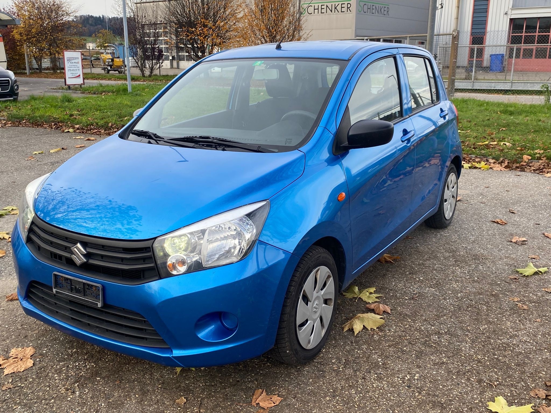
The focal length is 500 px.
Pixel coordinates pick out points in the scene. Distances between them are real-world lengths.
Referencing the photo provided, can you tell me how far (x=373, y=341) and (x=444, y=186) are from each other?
226 cm

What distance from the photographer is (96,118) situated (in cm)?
1134

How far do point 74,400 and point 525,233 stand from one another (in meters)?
4.36

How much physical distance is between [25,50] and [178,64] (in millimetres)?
12184

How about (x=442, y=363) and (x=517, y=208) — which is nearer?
(x=442, y=363)

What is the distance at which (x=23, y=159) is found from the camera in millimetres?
7938

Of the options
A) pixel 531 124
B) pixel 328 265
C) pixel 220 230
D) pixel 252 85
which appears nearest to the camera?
pixel 220 230

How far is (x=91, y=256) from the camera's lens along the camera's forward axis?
2439 millimetres

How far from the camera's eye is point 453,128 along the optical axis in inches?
196

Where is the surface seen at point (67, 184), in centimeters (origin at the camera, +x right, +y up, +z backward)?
(-119, 13, -288)

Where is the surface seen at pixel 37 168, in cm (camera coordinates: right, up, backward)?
(-346, 55, -732)

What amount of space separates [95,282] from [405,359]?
5.95 feet

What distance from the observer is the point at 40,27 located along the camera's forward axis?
3825cm

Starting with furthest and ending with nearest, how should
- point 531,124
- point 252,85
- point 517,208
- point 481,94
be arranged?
point 481,94
point 531,124
point 517,208
point 252,85

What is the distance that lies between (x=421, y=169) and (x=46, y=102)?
1295cm

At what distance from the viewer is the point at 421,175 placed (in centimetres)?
413

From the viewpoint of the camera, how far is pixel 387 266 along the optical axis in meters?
4.34

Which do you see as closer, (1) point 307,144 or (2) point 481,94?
(1) point 307,144

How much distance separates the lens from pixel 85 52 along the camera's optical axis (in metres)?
59.9

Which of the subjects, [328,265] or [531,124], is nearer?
[328,265]

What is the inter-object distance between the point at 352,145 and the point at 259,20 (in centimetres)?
2085

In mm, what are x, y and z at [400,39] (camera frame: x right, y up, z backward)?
(6143, 8236, -24828)

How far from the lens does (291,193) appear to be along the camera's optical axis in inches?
105
